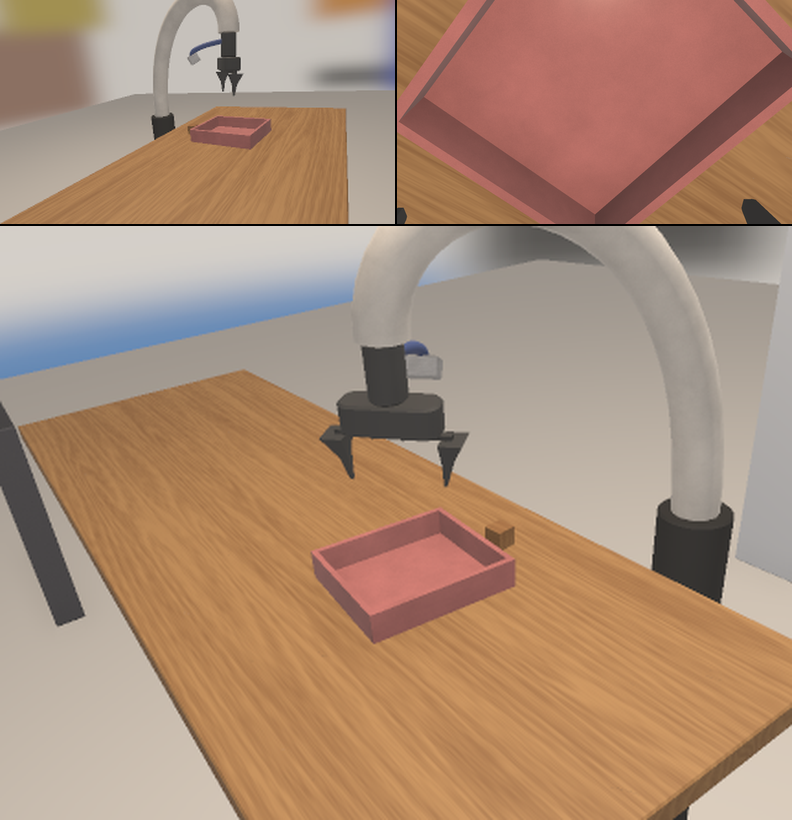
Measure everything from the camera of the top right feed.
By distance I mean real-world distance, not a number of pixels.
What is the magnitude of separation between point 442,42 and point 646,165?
152mm

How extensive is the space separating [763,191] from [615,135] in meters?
0.120

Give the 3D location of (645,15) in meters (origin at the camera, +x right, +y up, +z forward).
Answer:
(0.029, 0.055, 0.214)

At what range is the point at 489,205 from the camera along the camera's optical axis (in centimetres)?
28.3

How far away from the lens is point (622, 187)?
27.0cm

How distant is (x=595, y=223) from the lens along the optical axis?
27.2cm

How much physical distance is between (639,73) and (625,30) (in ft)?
0.093

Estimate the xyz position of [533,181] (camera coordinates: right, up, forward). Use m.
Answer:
(-0.042, -0.048, 0.258)

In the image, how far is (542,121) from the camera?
0.246 m

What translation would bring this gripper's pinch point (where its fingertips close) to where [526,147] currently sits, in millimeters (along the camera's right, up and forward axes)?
(-40, 5, 138)

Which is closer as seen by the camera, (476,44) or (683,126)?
(476,44)

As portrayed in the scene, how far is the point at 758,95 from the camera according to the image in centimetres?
21.4

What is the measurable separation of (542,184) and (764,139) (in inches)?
6.15

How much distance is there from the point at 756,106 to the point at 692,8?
66mm

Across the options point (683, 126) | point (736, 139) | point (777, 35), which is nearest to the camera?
point (777, 35)

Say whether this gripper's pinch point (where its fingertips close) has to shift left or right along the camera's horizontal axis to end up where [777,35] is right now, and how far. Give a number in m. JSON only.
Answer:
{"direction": "right", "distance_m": 0.098}

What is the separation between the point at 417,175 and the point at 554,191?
0.101 meters

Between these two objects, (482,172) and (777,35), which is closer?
(777,35)

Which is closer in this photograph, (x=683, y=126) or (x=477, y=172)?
(x=477, y=172)

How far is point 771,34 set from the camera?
0.195 meters

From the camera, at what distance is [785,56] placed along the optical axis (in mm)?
217

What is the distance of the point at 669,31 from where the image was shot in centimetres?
21.8

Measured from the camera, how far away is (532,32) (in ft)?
0.719

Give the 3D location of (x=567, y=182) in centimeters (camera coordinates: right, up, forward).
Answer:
(-1.9, -5.1, 26.9)

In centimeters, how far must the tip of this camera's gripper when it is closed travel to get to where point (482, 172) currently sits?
12.7

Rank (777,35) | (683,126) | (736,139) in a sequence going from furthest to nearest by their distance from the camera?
(683,126) → (736,139) → (777,35)
